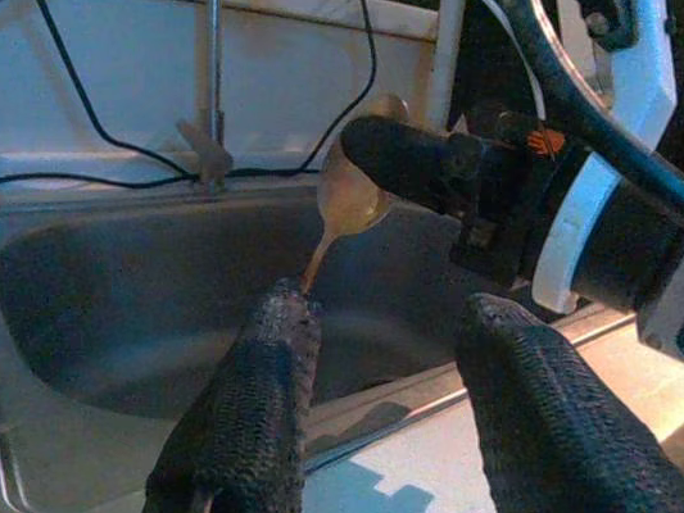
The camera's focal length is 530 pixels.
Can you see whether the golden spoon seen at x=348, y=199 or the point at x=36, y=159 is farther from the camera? The farther one is the point at x=36, y=159.
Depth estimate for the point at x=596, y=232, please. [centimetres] 15.1 cm from the camera.
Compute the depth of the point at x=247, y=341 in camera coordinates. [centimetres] It's 7.9 cm away.
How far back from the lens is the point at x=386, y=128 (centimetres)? The point at x=386, y=128 sits about 20.2 cm away.
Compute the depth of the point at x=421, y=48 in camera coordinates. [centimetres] Roughly 73.6 cm.
